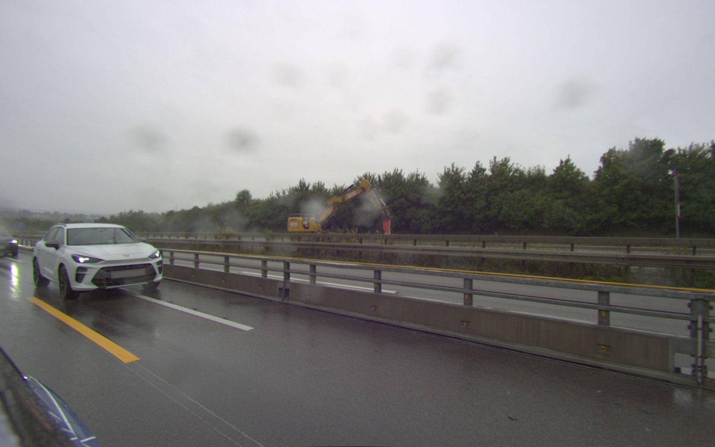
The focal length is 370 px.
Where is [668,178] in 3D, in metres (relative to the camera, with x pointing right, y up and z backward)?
(24.94, 3.33, -29.25)

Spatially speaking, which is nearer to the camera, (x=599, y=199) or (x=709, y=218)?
(x=709, y=218)

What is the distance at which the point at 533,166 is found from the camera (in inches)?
1439

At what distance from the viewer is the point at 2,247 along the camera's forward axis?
20.2 meters

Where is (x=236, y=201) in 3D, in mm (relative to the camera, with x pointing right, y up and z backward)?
(-21383, 3692, -68611)

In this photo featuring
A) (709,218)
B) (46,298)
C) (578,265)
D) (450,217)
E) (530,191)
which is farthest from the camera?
(450,217)

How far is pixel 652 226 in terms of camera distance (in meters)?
29.4

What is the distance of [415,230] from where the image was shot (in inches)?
1632

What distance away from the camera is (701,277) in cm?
885

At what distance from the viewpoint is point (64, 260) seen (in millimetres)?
7906

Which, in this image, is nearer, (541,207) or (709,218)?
(709,218)

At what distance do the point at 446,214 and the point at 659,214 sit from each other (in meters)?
18.1

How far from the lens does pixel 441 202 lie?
4054 centimetres

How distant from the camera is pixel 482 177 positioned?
3824 centimetres

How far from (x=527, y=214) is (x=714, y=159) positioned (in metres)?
13.0

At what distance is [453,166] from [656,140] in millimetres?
17170

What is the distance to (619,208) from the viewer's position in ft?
96.2

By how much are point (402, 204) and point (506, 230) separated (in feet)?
38.6

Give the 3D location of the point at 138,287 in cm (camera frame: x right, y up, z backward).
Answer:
(-529, -156, -921)

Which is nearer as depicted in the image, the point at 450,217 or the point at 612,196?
the point at 612,196

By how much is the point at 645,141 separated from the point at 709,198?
6022 mm

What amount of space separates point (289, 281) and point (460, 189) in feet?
108

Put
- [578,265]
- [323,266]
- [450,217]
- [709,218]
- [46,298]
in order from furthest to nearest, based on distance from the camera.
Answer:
[450,217]
[709,218]
[323,266]
[578,265]
[46,298]
